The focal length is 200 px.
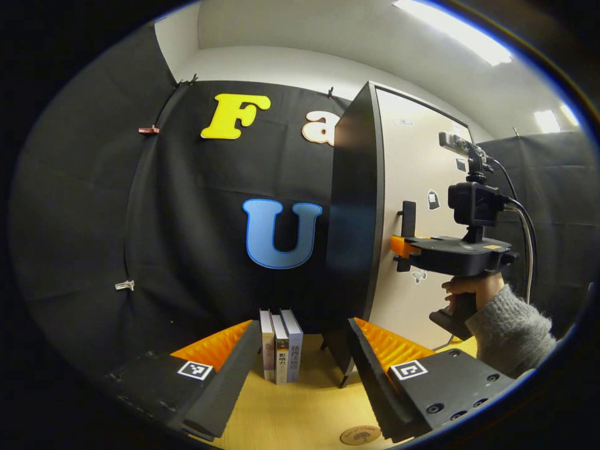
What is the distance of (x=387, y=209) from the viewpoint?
14.04 inches

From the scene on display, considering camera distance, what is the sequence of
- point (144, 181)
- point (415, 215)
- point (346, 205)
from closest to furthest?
point (415, 215)
point (346, 205)
point (144, 181)

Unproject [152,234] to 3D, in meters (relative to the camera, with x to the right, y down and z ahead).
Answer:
(-0.599, 0.042, 0.649)

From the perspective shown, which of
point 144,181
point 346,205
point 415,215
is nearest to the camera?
point 415,215

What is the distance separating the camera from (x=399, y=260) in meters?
0.343

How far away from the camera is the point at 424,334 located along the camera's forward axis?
384 mm

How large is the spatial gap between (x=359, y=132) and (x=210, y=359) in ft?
1.799

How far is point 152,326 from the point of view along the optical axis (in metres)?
0.628

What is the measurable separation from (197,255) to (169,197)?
0.932 feet

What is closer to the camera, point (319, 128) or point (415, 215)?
point (415, 215)

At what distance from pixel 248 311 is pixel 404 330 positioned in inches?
23.84

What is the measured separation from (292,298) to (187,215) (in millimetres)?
565

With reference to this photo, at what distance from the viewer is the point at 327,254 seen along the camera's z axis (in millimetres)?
669

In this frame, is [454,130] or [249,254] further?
[249,254]

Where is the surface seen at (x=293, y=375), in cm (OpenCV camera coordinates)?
(-2.1, 49.5, 42.1)

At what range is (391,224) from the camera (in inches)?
14.06

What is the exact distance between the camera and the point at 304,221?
783 mm

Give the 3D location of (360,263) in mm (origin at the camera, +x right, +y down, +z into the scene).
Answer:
(129, 93, 403)

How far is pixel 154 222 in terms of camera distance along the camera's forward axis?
2.136 feet

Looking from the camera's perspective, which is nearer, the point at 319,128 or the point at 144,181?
the point at 144,181

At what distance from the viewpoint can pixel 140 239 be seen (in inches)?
24.91

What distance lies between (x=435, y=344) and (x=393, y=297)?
1.038ft

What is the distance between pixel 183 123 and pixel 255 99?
360 millimetres
